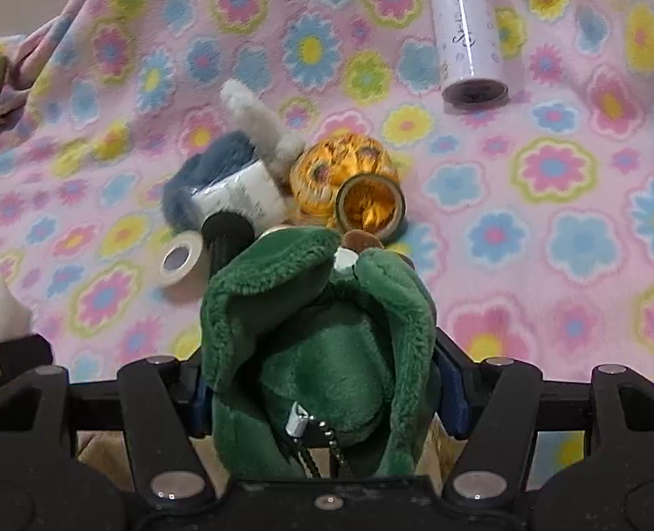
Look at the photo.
1. Which is at less depth: the spot at x=525, y=43 or the spot at x=516, y=256? Reply in plain English.
Out of the spot at x=525, y=43 and the spot at x=516, y=256, closest to the camera is the spot at x=516, y=256.
2. Relative to the camera, is the spot at x=154, y=327 nearer than the spot at x=230, y=18? Answer yes or no.
Yes
3. Using depth, how far is the spot at x=525, y=43 from the spot at x=252, y=198? Answer in cm. Reply in plain English.
A string stretched from the spot at x=525, y=43 to the spot at x=252, y=198 would measure 30.7 centimetres.
4. how far away is the spot at x=498, y=198 from the camera in this shot
Answer in cm. Reply in plain English.
The estimated depth of the spot at x=498, y=198 from the camera is 34.6 centimetres.
5. How far into the scene is the spot at x=252, y=198, counting from the camera? Answer in cm. Reply in plain English.
The spot at x=252, y=198 sits 38.1 centimetres from the camera.
6. what depth is the spot at x=397, y=204 at
Answer in cm. Reply in plain English.
Relative to the camera, the spot at x=397, y=204 sits at a depth of 34.5 centimetres.
7. What is the true 3D distance from the spot at x=230, y=18 to the spot at x=154, y=327? Answer in cm. Reply in plain English.
The real-world distance between the spot at x=230, y=18 and the spot at x=154, y=327 is approximately 34.7 centimetres.
